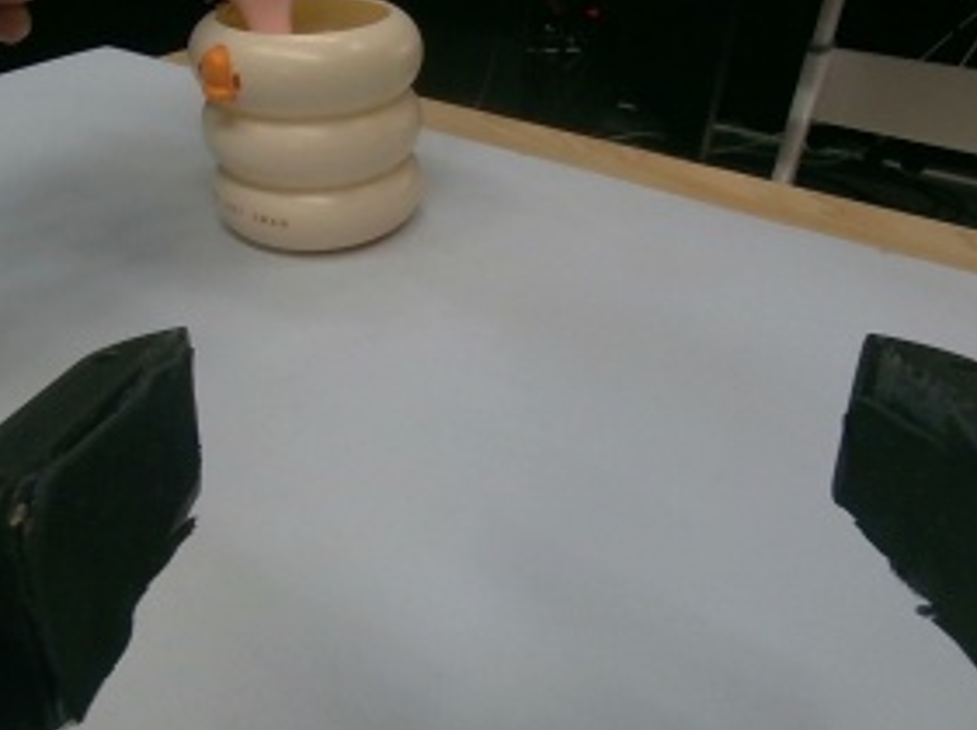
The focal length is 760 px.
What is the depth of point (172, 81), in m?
0.557
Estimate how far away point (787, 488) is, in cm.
23.9
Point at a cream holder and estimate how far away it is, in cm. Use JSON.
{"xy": [311, 119], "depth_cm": 31.6}
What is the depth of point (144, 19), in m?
0.982
